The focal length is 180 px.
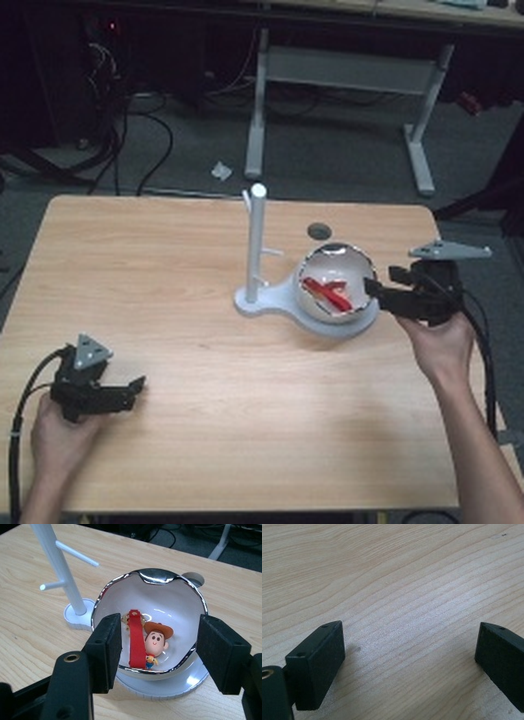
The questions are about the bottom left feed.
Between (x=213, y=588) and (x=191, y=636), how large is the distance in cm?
15.4

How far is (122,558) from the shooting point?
41.9cm

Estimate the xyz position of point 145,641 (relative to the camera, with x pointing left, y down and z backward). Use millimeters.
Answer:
(-19, 26, -228)

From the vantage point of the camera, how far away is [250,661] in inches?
2.69

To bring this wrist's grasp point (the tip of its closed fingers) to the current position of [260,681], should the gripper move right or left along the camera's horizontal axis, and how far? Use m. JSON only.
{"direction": "right", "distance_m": 0.026}

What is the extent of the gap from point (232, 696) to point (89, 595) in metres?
0.293

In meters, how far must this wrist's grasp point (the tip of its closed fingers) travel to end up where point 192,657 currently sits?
0.090

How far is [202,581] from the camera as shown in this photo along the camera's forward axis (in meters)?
0.351

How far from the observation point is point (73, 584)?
26.3 cm

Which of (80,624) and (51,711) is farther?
(80,624)

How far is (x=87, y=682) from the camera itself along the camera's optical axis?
0.058 metres

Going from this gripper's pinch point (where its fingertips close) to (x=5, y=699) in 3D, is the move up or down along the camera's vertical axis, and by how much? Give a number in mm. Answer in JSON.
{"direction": "down", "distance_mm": 18}

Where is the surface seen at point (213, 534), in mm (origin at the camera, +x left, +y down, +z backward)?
(-771, -825, -1599)

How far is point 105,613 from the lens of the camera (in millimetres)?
230

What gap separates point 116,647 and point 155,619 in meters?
0.178

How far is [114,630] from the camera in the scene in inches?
3.56

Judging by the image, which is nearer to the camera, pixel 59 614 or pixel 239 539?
pixel 59 614

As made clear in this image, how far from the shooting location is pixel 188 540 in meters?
1.575

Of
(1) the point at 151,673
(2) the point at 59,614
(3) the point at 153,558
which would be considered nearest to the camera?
(1) the point at 151,673

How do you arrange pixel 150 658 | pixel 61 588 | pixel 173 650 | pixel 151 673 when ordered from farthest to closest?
pixel 61 588 → pixel 173 650 → pixel 150 658 → pixel 151 673

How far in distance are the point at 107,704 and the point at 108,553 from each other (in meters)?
0.341

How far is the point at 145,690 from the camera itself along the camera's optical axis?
0.224 m

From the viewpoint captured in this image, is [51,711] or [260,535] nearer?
[51,711]

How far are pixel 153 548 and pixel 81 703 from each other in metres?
0.443

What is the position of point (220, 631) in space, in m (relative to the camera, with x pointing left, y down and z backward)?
(-0.042, 0.004, -0.081)

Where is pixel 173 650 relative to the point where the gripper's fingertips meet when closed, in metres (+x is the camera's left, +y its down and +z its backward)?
(-0.040, 0.032, -0.128)

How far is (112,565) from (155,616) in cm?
20.2
